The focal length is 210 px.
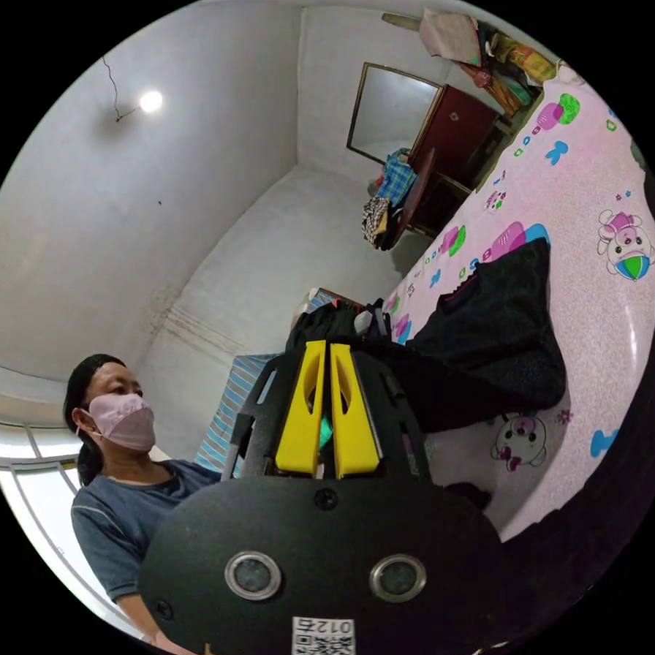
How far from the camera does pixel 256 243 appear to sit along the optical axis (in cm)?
304.8

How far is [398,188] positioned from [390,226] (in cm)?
133.1

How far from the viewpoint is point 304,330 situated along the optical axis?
1.615 metres

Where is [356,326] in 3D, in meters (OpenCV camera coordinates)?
(0.190, -0.008, 1.342)

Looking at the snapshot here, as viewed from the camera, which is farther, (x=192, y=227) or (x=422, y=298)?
(x=192, y=227)

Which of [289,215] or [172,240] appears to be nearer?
[172,240]

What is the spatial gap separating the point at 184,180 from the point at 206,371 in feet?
8.298

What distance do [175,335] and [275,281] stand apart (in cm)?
170.4

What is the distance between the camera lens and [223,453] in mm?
1567

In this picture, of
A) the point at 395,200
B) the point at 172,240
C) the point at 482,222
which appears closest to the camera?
the point at 482,222

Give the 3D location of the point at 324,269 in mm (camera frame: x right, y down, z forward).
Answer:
(-36, -884, 3068)

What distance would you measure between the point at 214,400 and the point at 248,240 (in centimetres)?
247.2

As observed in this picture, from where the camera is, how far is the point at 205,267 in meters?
2.849

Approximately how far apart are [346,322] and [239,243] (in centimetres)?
262.6

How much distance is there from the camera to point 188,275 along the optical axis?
2714 mm

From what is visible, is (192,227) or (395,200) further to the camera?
(395,200)

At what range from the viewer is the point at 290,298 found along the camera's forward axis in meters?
2.882

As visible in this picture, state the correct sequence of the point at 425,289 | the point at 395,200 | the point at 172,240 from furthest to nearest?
1. the point at 395,200
2. the point at 172,240
3. the point at 425,289

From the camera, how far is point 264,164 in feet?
9.473

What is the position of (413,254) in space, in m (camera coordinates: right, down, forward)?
(1.492, -1.274, 3.299)

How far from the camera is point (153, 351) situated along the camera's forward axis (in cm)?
239.3

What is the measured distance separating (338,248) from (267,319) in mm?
1575

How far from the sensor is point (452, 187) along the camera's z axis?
1.819 metres
